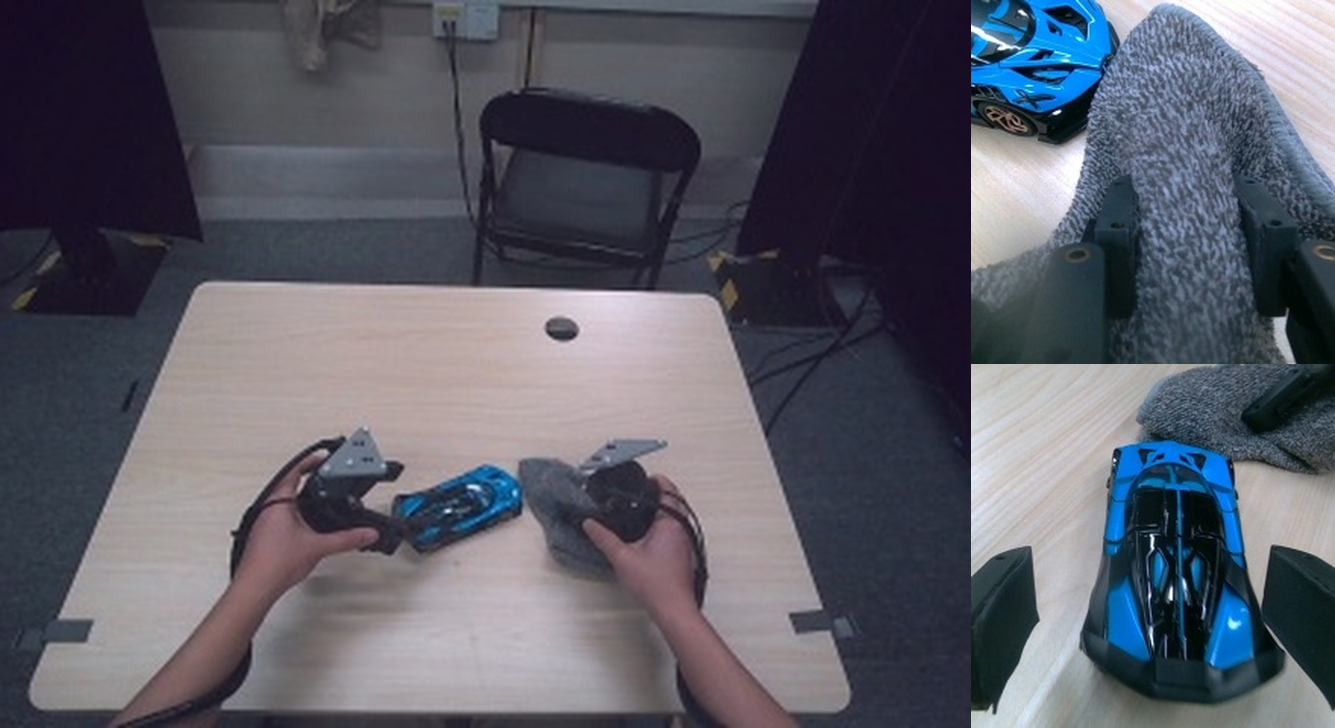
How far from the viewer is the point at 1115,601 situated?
0.119m

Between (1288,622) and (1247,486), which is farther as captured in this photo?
(1247,486)

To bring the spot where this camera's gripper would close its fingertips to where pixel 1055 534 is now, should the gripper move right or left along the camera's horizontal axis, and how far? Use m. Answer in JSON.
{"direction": "left", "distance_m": 0.050}

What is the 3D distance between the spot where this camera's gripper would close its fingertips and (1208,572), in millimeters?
30

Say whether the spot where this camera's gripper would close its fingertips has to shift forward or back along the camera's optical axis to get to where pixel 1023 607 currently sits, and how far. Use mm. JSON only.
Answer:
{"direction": "back", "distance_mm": 34}

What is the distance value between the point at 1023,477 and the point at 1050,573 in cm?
7.4

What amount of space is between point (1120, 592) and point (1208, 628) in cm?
3.4

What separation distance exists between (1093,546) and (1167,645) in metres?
0.076

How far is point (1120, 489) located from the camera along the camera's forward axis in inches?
6.27

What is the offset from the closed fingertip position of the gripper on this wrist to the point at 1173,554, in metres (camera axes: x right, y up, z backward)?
(0.010, 0.003, -0.020)

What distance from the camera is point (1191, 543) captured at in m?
0.136

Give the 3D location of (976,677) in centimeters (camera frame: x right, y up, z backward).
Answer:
(-3.3, -2.5, -5.8)

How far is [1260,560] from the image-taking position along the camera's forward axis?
0.181 meters

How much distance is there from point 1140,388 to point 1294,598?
238 millimetres

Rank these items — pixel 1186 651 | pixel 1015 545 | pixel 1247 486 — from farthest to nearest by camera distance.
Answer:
pixel 1247 486
pixel 1015 545
pixel 1186 651

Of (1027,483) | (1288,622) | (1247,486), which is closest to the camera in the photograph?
(1288,622)

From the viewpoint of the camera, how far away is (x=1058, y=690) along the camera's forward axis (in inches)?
5.03

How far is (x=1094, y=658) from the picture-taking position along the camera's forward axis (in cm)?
10.5

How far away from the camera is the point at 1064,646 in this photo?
0.138 meters

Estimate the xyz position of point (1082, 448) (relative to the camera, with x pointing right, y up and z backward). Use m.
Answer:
(-0.048, 0.066, -0.218)

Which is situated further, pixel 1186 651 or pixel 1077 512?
pixel 1077 512

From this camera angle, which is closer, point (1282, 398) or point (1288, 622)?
point (1288, 622)

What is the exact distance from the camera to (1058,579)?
15.7 centimetres

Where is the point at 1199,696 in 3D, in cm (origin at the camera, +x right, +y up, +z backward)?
(1.4, -4.6, -10.3)

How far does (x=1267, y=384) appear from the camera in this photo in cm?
21.0

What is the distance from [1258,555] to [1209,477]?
50 mm

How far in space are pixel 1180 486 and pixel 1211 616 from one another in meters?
0.064
